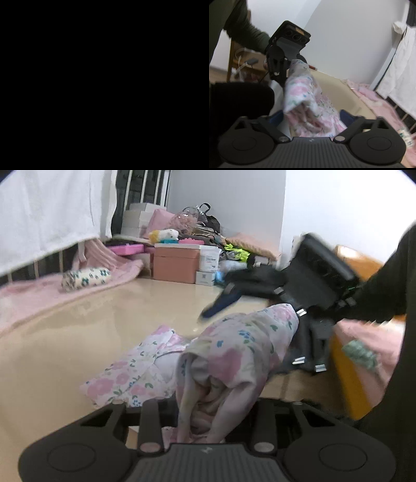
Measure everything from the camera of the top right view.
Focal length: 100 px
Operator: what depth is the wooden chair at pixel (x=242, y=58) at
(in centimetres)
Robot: About 72 cm.
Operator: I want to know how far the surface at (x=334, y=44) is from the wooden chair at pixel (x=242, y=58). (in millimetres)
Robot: About 811 mm apart.
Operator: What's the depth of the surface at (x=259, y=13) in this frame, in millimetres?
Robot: I'd say 762 mm.
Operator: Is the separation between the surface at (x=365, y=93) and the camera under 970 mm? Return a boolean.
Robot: true
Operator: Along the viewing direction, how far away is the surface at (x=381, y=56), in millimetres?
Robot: Looks like 738 mm.
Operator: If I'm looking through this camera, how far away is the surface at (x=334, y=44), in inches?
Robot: Around 22 in.
